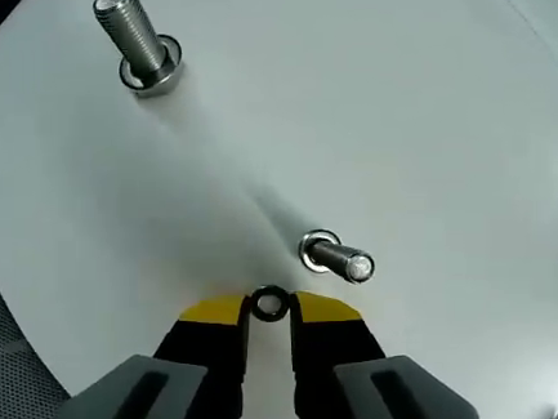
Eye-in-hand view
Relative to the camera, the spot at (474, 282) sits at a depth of 14 centimetres.
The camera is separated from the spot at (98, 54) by 13 centimetres.
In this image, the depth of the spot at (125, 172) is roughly 13 centimetres.
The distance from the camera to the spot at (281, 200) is 13 centimetres.
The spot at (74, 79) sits 13 centimetres from the camera.
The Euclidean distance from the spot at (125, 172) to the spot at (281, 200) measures 8 centimetres.
